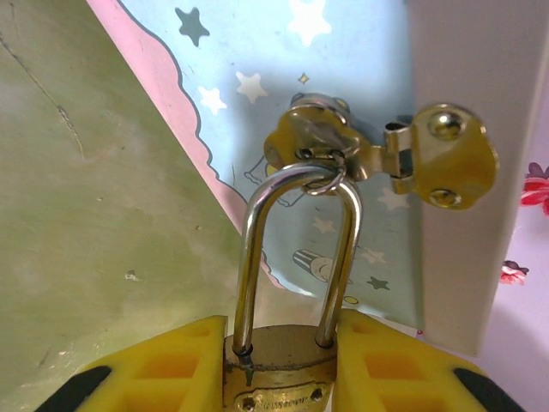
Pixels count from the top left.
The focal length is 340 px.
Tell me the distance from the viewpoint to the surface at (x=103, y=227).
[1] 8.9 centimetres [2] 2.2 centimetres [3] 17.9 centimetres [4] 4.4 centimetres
1
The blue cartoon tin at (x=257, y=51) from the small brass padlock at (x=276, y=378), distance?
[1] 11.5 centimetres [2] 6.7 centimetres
2
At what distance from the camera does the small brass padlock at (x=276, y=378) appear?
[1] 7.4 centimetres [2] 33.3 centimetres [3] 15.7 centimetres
1
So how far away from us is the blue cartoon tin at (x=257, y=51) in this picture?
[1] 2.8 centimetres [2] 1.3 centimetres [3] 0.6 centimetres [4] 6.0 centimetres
4
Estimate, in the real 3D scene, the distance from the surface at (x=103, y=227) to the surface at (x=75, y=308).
2.2 centimetres.
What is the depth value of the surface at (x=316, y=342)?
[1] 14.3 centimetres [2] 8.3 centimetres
2
